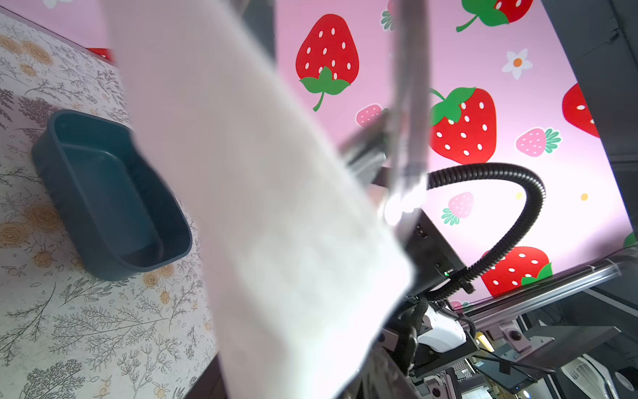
Taking depth into account, the surface at (77,113) and the surface at (572,125) are 0.986 meters apart.
The distance from the camera to the surface at (572,125) is 0.618 meters.
The camera sees the surface at (83,41) at a depth of 0.510 meters.
Checking the surface at (131,146) against the surface at (77,113), the farther from the camera turns out to be the surface at (131,146).
